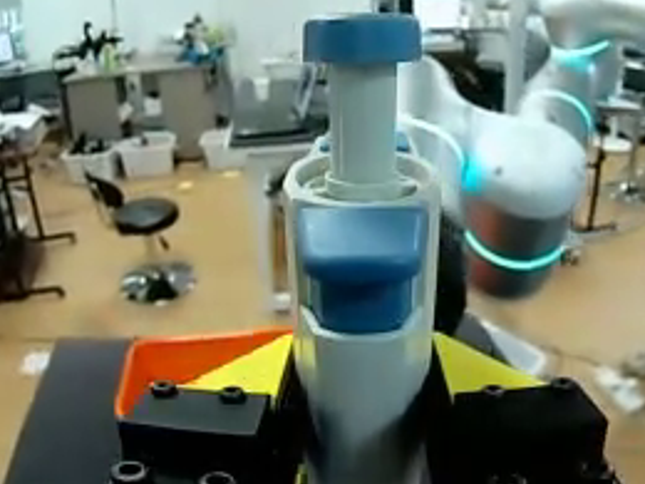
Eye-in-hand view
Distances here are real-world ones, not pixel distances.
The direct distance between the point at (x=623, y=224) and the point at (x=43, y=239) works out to 3.3 metres.
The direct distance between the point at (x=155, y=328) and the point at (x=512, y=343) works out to 1.4 metres.
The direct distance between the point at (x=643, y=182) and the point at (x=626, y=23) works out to 3.2 metres.
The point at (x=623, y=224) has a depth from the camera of 2.7 metres.
